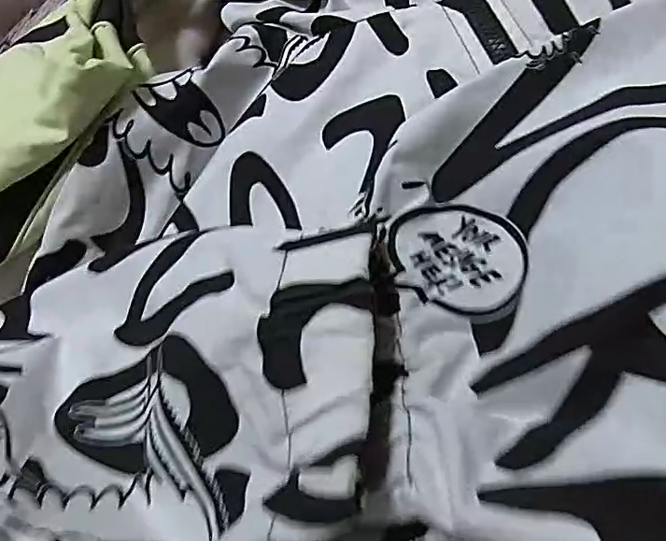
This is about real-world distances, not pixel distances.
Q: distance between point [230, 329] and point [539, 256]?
around 111 mm
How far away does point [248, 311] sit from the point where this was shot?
around 206 mm
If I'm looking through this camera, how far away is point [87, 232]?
around 319 mm
